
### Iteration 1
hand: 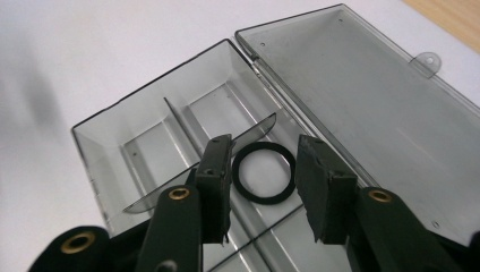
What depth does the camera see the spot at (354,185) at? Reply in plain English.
It's about 7.0 cm away.
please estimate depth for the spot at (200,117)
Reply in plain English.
Approximately 20.5 cm.

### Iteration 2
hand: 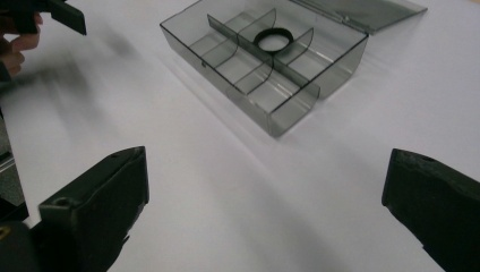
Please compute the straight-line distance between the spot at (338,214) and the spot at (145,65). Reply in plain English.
Roughly 28.0 cm in a straight line.
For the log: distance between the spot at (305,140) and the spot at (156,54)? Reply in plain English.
Roughly 22.7 cm in a straight line.
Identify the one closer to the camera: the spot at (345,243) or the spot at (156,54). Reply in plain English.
The spot at (345,243) is in front.
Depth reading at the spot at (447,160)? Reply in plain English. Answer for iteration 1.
Around 16.8 cm.
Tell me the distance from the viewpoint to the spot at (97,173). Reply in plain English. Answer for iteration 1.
15.4 cm, roughly.
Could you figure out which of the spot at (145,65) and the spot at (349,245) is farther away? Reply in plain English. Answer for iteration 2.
The spot at (145,65) is further away.
